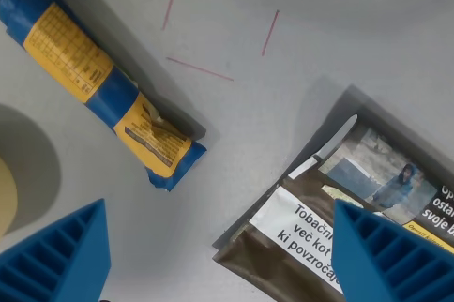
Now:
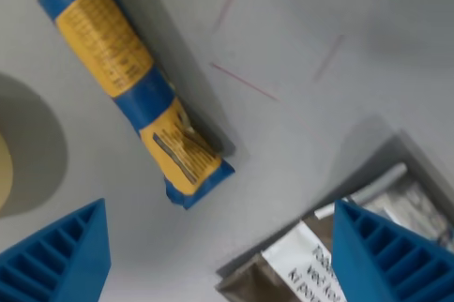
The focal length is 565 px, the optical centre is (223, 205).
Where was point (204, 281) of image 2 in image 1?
[203, 256]
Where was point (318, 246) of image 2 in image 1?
[299, 205]
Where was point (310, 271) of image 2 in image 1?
[296, 229]
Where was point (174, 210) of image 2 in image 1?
[159, 194]
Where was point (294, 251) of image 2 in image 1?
[278, 214]
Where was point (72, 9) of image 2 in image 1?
[34, 32]
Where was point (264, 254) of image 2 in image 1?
[251, 221]
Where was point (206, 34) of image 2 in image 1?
[157, 32]
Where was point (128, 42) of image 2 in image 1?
[87, 51]
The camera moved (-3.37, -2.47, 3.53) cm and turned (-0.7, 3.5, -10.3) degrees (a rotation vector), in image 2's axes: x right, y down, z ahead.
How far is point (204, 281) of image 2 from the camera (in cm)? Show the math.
Match in image 1: (203, 256)
Lens distortion: small
Without the rotation = (203, 256) rotated by (0.7, -3.5, 10.3) degrees = (160, 242)
Disparity in x = 160 - 204 = -44 px
Pixels from centre = 160 - 223 = -63 px
Depth = (focal length * move right - pixels from centre * move ahead) / disparity = (565 * (-3.37) - (-63) * 3.53) / (-44) = (-1904.05 - (-222.39)) / (-44) = -1681.66 / (-44) = 38.2 cm
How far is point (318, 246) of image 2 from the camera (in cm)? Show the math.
Match in image 1: (299, 205)
Lens distortion: small
Without the rotation = (299, 205) rotated by (0.7, -3.5, 10.3) degrees = (264, 209)
Disparity in x = 264 - 318 = -54 px
Pixels from centre = 264 - 223 = 41 px
Depth = (focal length * move right - pixels from centre * move ahead) / disparity = (565 * (-3.37) - 41 * 3.53) / (-54) = (-1904.05 - 144.73) / (-54) = -2048.78 / (-54) = 37.9 cm
